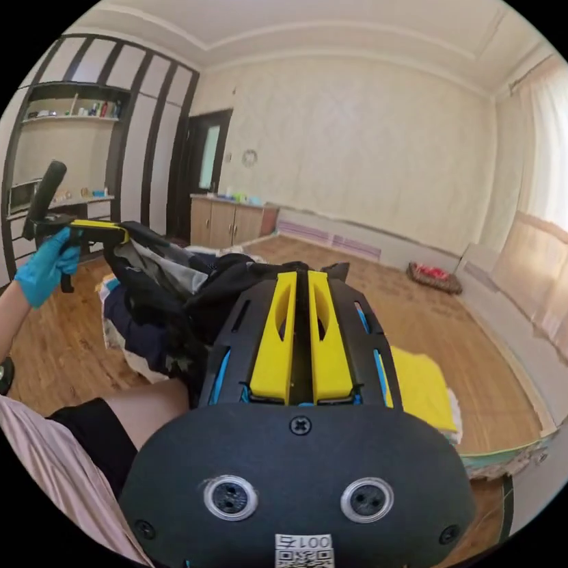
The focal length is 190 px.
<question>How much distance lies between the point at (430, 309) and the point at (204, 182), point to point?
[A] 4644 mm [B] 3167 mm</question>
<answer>[B]</answer>
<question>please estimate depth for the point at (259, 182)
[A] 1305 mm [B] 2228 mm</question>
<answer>[B]</answer>
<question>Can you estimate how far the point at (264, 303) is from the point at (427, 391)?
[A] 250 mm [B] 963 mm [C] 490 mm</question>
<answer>[C]</answer>
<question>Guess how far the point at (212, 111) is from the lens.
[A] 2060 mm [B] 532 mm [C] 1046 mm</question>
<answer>[A]</answer>
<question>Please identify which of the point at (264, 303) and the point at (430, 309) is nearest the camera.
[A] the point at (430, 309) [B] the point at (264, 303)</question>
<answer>[B]</answer>
